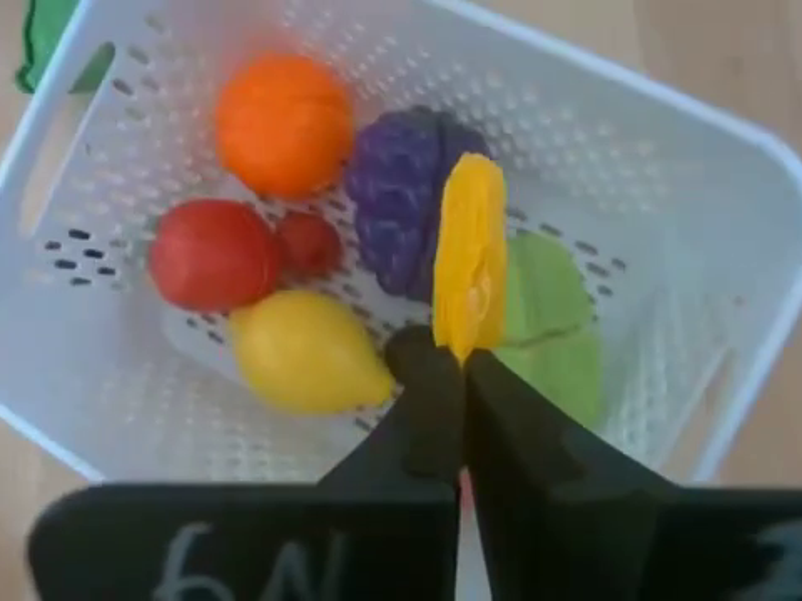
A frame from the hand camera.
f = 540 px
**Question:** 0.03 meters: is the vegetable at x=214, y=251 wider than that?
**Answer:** yes

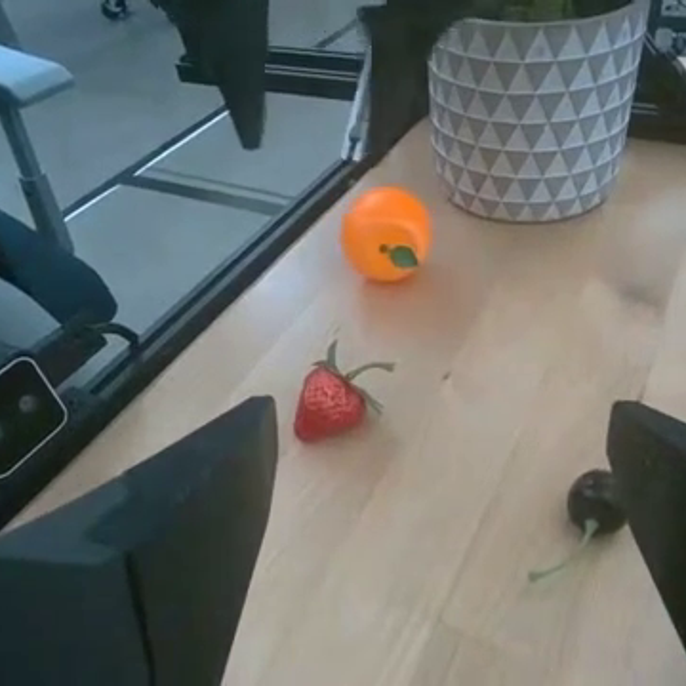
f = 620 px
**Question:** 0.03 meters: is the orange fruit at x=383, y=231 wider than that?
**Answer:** yes

